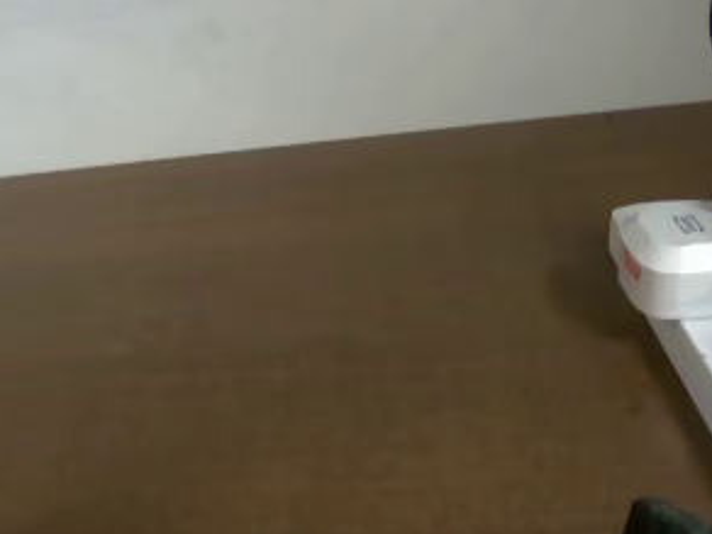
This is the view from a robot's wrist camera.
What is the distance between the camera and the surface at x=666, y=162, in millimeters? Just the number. 548
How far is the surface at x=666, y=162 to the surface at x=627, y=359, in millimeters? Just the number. 214
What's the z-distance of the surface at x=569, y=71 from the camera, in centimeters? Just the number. 61
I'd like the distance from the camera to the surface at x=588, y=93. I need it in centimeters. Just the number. 62
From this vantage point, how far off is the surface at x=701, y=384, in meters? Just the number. 0.34
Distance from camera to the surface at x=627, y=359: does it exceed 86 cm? No.
